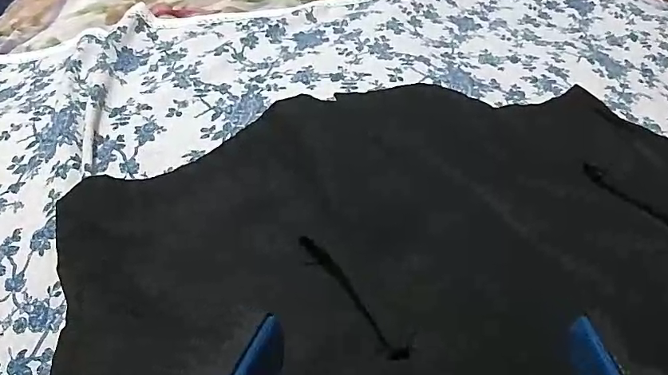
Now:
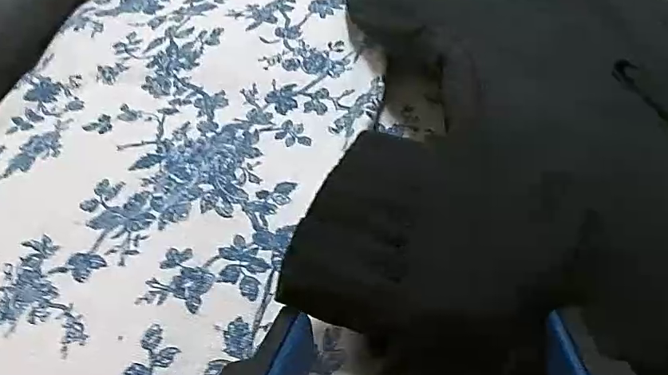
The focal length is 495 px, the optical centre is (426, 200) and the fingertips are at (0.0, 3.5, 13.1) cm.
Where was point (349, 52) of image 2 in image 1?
[64, 295]
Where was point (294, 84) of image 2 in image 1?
[24, 349]
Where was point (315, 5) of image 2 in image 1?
[35, 240]
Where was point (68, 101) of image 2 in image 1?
out of view
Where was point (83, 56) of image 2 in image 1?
out of view
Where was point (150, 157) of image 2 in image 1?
out of view
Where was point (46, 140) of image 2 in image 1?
out of view
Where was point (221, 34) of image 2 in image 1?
out of view
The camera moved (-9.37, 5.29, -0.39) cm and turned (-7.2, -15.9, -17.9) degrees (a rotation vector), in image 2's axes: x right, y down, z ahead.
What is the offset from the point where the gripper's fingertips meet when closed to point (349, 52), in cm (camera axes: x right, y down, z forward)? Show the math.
Same point in image 1: (64, 295)
Lens distortion: too large to triangulate
Depth by eye ≈ 27.2 cm
Right of the camera ≈ -4.4 cm
Down from the camera ≈ -8.5 cm
Offset = (right, down, depth) - fingertips = (-4.4, -8.5, 27.2) - (0.0, 3.5, 13.1) = (-4.4, -12.0, 14.1) cm
Would closing now pinch that exact spot? no
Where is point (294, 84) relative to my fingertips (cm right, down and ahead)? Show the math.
Same point in image 1: (24, 349)
Lens distortion: too large to triangulate
Depth by eye ≈ 24.8 cm
Right of the camera ≈ -6.9 cm
Down from the camera ≈ -6.1 cm
Offset = (right, down, depth) - fingertips = (-6.9, -6.1, 24.8) - (0.0, 3.5, 13.1) = (-6.9, -9.6, 11.7) cm
Would closing now pinch that exact spot? no
